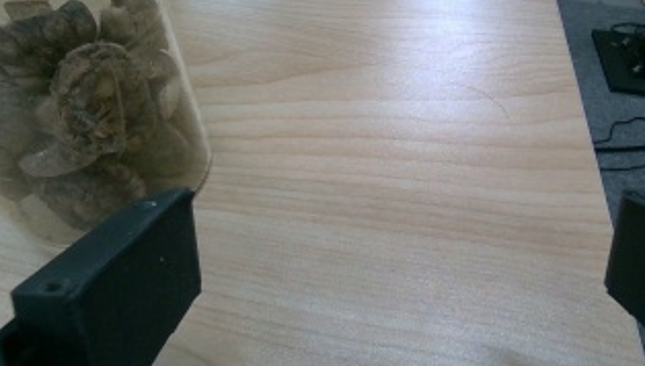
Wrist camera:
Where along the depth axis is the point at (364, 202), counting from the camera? 5.7 inches
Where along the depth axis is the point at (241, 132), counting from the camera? 6.6 inches
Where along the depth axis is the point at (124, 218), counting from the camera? 3.1 inches
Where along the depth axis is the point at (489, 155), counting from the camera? 6.2 inches
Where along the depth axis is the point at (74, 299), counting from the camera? 2.3 inches
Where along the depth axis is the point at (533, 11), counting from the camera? 8.5 inches
